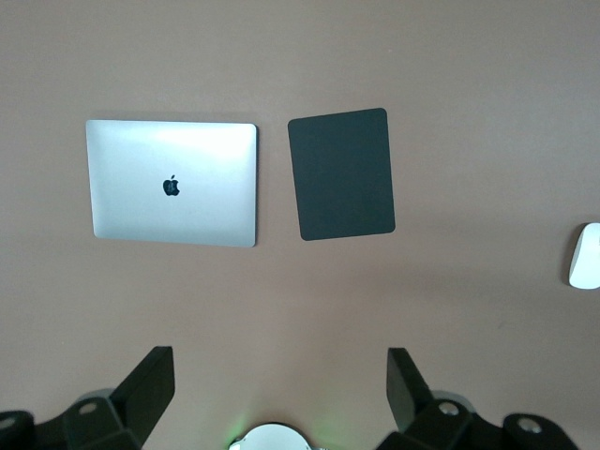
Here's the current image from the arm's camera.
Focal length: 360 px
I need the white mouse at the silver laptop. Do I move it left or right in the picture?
left
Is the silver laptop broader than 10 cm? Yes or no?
Yes
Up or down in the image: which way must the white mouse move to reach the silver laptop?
up
